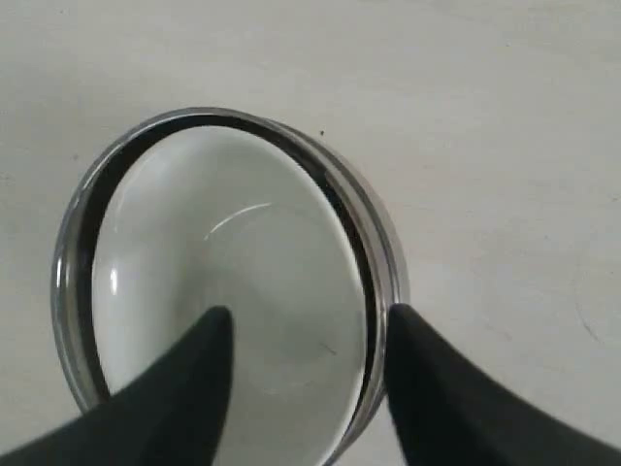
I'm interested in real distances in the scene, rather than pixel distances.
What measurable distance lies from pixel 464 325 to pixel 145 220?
0.473 ft

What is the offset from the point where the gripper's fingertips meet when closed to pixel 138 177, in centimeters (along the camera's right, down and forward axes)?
(-6.7, -4.6, 6.8)

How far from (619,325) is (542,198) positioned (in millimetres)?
56

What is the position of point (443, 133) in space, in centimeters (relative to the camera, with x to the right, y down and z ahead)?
(6.0, -3.6, 21.5)

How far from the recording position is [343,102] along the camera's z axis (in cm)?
23.6

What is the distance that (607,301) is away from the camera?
18.8 cm

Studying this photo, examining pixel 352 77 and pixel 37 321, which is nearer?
pixel 352 77

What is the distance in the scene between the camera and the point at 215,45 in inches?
10.51

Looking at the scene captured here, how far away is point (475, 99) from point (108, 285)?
17.8cm

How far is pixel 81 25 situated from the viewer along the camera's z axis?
0.309 metres

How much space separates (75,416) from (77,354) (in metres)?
0.148

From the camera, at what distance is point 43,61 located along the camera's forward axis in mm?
322

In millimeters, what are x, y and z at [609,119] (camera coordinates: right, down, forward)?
(118, -37, 190)

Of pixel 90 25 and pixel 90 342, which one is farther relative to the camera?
pixel 90 25

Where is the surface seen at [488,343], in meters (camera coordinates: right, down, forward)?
(0.076, 0.055, 0.205)

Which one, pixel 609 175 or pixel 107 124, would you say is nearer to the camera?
pixel 609 175

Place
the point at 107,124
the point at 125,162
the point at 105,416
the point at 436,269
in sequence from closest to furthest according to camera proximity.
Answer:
the point at 105,416
the point at 125,162
the point at 436,269
the point at 107,124

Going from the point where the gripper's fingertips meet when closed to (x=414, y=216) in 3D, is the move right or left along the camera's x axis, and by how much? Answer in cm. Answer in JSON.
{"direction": "right", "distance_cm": 4.9}

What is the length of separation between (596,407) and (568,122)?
11.3 centimetres

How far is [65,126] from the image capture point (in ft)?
1.024

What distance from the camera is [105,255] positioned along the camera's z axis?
0.661ft

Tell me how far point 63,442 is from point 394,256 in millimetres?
174

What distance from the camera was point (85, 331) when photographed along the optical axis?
20.3 centimetres

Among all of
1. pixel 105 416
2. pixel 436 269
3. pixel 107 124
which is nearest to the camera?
pixel 105 416

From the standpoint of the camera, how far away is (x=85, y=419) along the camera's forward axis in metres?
0.069

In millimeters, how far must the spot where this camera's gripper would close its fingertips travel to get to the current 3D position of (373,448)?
133

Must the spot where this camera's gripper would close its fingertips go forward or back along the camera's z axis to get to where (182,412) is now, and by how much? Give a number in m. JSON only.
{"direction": "back", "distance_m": 0.021}
